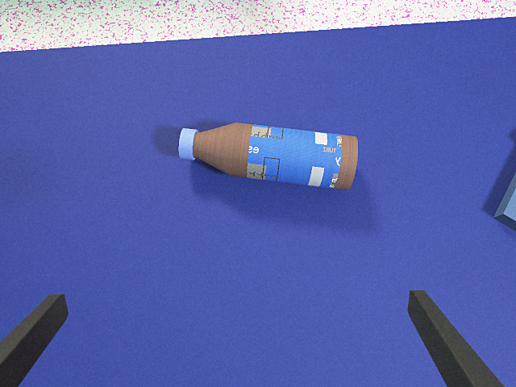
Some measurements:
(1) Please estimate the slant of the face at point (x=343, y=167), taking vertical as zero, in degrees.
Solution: 57
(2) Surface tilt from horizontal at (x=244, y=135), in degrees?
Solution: 9
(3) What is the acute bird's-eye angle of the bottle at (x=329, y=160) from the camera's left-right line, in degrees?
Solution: 7
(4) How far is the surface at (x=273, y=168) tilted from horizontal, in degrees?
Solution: 53
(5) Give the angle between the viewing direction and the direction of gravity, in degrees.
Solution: 18
